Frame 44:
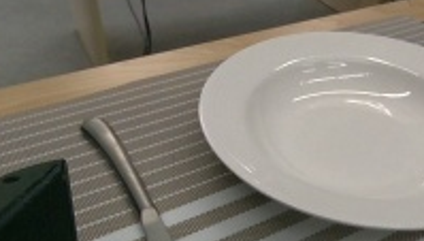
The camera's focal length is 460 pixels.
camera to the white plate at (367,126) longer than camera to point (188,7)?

no

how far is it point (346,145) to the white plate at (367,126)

2.9 centimetres

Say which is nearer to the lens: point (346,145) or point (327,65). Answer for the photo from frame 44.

point (346,145)

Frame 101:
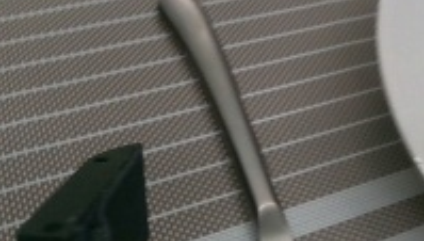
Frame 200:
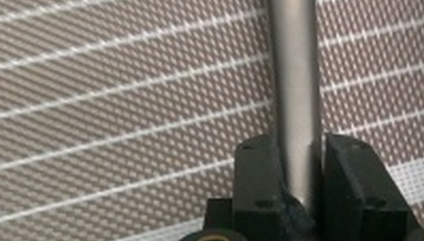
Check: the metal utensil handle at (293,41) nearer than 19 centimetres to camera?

yes

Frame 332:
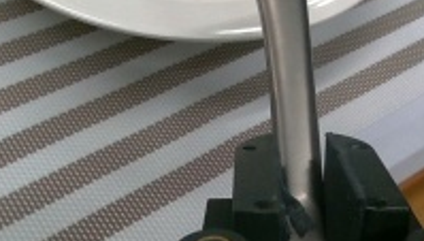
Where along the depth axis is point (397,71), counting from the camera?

22.5 centimetres

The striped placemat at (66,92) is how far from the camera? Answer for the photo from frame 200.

12.5 centimetres

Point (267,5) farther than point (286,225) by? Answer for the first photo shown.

215.7 centimetres

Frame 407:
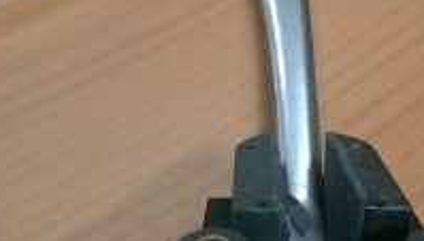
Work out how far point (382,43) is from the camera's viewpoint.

14.3 centimetres

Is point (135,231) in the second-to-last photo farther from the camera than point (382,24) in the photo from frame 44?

no

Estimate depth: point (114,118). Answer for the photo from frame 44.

35.5 centimetres

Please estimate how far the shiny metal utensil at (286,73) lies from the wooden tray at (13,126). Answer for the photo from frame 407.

6.7 centimetres

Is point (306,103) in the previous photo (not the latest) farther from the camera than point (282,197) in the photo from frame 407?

yes

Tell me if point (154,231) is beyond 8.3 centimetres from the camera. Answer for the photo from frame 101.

yes

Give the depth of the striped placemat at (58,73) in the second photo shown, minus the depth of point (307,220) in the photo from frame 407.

9.9 centimetres

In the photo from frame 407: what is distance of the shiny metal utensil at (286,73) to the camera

11.1 centimetres

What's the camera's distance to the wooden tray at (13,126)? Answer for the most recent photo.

11.6 centimetres

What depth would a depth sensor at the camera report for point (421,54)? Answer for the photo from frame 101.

16.8 centimetres

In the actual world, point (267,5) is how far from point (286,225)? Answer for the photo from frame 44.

226.4 centimetres

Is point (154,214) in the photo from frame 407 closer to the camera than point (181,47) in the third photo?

yes

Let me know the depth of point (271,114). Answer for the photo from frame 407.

11.6 centimetres

